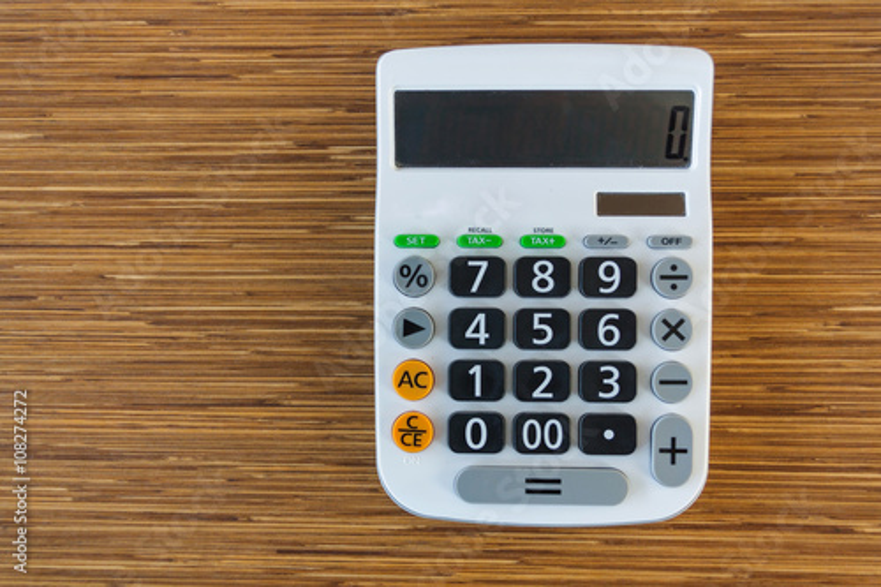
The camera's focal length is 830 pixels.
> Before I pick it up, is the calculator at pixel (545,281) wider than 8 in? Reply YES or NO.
NO
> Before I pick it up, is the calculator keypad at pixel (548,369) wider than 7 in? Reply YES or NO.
NO
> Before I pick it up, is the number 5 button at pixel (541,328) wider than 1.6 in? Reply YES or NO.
NO
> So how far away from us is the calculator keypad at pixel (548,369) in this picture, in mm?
It's about 304 mm away.
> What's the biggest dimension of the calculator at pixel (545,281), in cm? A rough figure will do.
Estimated 18 cm.
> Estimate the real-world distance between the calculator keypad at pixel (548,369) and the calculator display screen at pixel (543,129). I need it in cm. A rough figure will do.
I get 9 cm.
